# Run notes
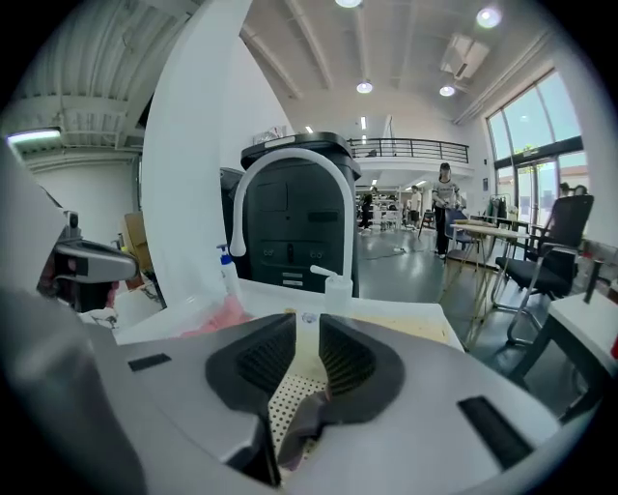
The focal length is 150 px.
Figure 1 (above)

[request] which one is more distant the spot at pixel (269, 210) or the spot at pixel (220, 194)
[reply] the spot at pixel (269, 210)
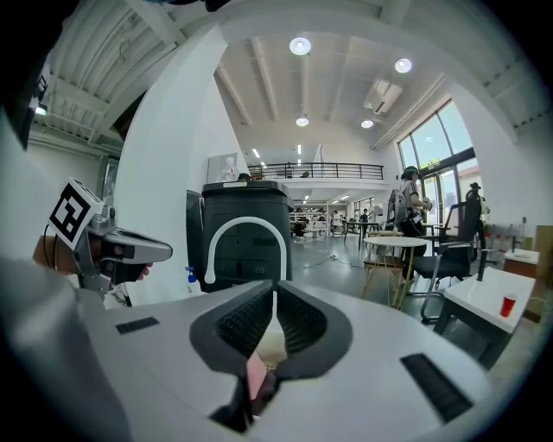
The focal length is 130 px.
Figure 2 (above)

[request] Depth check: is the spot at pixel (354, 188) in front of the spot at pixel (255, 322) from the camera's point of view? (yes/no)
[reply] no
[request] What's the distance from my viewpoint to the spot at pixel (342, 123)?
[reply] roughly 454.4 cm
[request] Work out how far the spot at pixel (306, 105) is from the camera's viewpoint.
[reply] roughly 397.8 cm
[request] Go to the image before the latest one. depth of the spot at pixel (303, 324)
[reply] roughly 31.5 cm
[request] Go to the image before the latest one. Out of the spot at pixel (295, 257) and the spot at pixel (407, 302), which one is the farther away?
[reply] the spot at pixel (295, 257)
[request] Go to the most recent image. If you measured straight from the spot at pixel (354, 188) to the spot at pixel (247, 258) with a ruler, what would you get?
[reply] roughly 576.2 cm
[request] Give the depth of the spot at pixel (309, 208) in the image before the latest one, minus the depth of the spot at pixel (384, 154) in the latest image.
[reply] -387.8 cm
